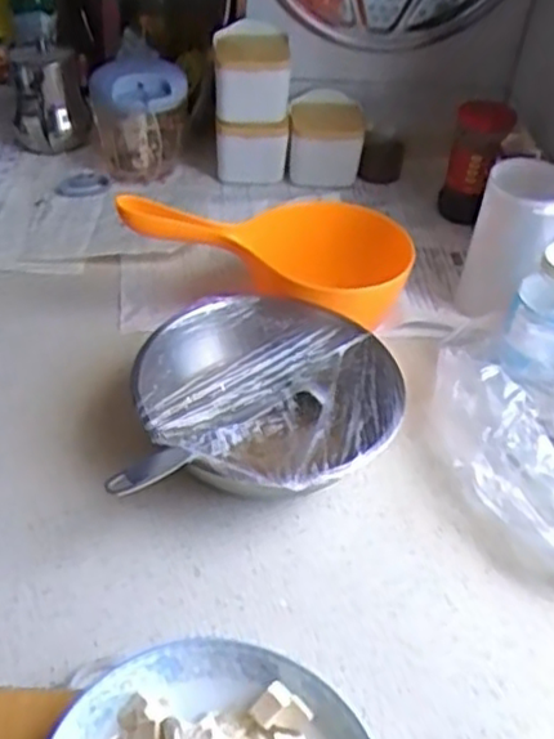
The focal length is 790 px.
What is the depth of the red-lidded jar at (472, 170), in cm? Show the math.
Edge pixels: (494, 100), (444, 218)
Real span ≈ 15.4 cm
Apparent span = √((494 − 444)² + (218 − 100)²) = 128 px
Distance from the camera = focal length × real span / apparent span = 790 × 15.4 / 128 = 95.0 cm
